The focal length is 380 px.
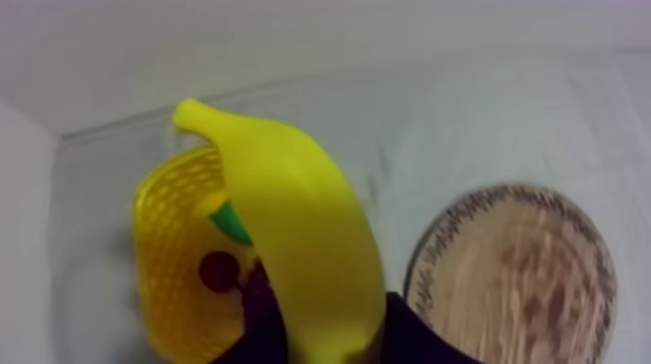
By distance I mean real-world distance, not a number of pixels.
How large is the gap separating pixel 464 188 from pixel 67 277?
589 millimetres

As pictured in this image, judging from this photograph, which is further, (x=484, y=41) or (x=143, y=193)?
(x=484, y=41)

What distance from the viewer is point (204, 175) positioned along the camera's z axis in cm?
42.8

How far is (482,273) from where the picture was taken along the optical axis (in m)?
0.444

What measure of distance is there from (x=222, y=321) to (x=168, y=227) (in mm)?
126

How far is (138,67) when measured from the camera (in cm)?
43.5

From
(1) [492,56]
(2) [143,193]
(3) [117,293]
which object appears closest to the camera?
(2) [143,193]

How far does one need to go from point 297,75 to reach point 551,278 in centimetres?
46.3

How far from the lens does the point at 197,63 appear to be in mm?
458

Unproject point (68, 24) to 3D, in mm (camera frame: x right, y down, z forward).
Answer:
(-298, -187, 329)

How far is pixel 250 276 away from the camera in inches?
16.58

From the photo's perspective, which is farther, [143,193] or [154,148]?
[154,148]

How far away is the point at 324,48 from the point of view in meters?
0.484

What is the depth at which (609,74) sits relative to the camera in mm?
530

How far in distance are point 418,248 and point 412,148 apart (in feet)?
0.442

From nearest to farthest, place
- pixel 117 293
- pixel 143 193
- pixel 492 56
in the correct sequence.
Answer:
pixel 143 193 → pixel 117 293 → pixel 492 56

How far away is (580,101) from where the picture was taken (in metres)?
0.515

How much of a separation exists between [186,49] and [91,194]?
26.3 centimetres

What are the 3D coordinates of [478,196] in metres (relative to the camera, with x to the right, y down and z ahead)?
(0.203, 0.014, 0.470)

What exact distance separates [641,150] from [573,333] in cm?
34.8

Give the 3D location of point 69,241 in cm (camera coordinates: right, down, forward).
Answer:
(-38.8, 8.5, 46.7)

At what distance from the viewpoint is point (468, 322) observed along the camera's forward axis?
0.427m
